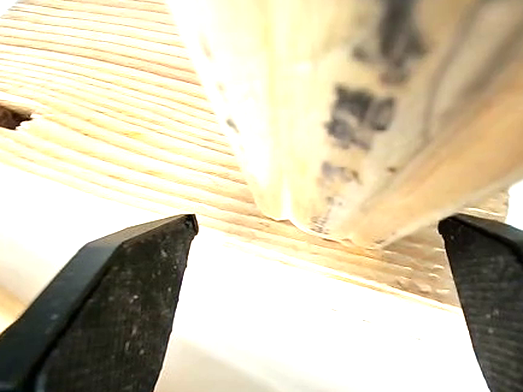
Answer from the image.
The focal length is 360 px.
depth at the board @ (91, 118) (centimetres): 14.3
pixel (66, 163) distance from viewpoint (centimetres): 13.3
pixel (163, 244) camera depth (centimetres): 8.4
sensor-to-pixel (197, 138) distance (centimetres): 13.2
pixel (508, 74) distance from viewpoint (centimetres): 4.5
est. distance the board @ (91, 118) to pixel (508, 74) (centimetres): 13.7
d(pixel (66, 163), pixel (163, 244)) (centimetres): 7.0
